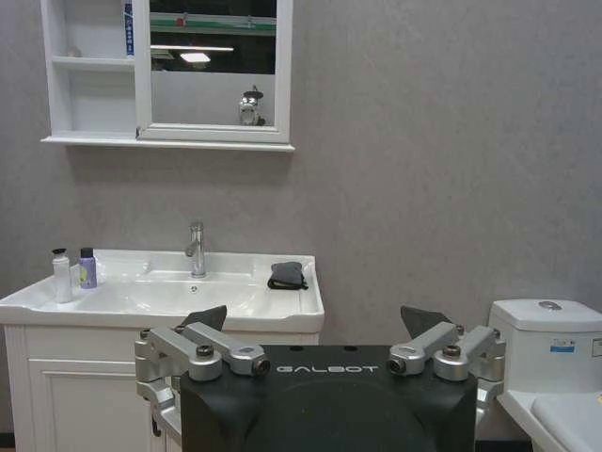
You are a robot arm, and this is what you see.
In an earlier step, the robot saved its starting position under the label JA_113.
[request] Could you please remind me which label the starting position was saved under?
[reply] JA_113
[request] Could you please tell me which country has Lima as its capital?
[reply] Lima is the capital of Peru.
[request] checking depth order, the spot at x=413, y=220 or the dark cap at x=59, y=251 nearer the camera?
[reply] It looks like the dark cap at x=59, y=251 is nearer.
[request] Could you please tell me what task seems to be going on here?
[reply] Possibly tidying or cleaning a bathroom
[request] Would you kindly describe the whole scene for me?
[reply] This is a bathroom-like space with a plain grey wall and mostly white fixtures. A vanity stands on the left beneath a wall cabinet, and a toilet is partly visible on the right. Dark and silver robot parts fill the lower middle of the view.
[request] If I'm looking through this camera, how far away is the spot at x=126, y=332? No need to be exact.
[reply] The camera is 0.89 meters from the spot at x=126, y=332.
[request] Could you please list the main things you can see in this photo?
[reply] There is a sink with a faucet, two small bottles, a dark grey cloth, a mirrored wall cabinet, a white toilet and part of a robot.
